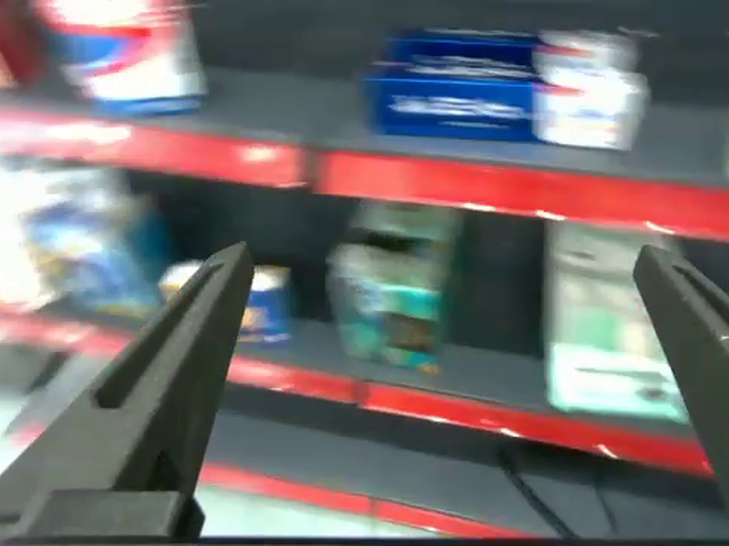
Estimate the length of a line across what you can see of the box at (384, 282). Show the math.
Actual span: about 14.5 cm
Edge pixels: (330, 275), (442, 291)
Span in pixels = sqrt((442 - 330)^2 + (291 - 275)^2) = 113 px
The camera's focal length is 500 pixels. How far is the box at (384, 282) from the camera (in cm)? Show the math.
Depth = focal length * actual span / span in pixels = 500 * 14.5 / 113 = 64.2 cm
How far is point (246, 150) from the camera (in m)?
0.478
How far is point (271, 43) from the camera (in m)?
0.635
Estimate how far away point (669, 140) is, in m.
0.458
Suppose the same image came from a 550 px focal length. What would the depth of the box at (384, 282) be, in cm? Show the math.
Depth = focal length * actual span / span in pixels = 550 * 14.5 / 113 = 70.6 cm
